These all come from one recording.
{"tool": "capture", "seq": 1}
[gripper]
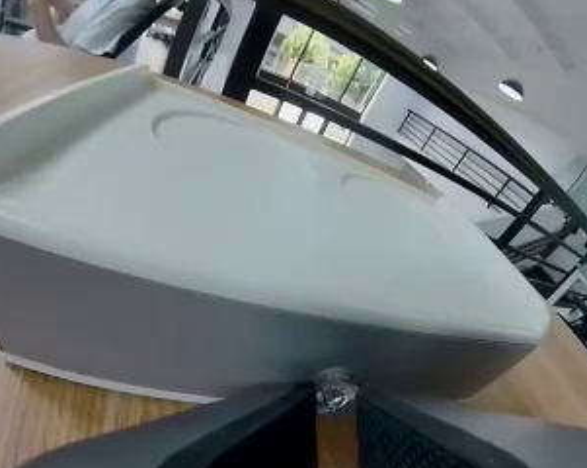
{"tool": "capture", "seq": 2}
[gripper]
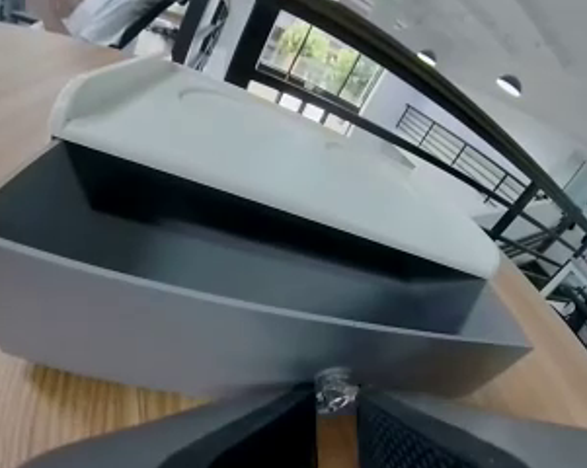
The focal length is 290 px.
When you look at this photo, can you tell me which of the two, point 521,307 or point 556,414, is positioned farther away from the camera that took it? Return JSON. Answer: {"result": "point 521,307"}
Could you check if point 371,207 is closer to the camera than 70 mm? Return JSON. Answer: {"result": false}
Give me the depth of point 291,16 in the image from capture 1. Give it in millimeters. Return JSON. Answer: {"result_mm": 580}
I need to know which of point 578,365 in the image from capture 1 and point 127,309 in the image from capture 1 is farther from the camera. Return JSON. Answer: {"result": "point 578,365 in the image from capture 1"}
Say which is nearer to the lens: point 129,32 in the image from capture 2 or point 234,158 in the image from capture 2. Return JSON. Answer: {"result": "point 234,158 in the image from capture 2"}
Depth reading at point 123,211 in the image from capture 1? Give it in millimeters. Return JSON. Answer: {"result_mm": 83}
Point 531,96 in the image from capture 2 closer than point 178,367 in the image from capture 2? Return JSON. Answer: {"result": false}
